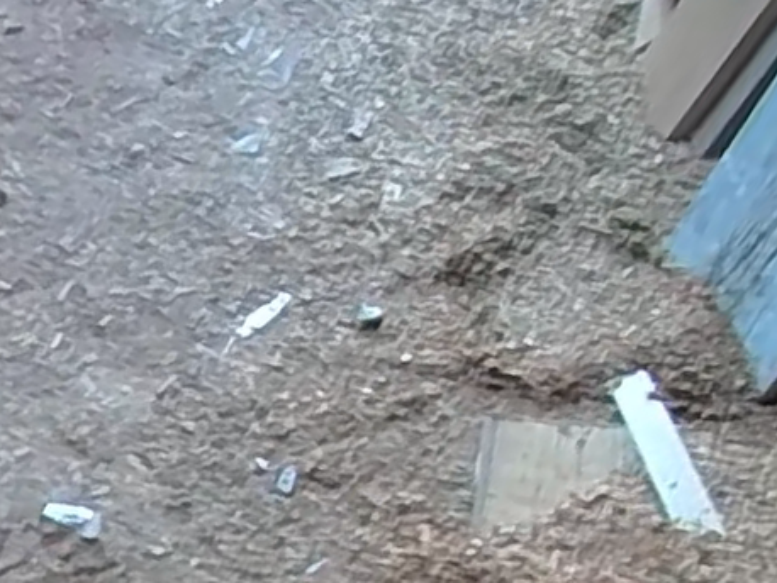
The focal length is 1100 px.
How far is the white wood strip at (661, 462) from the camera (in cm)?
116.5
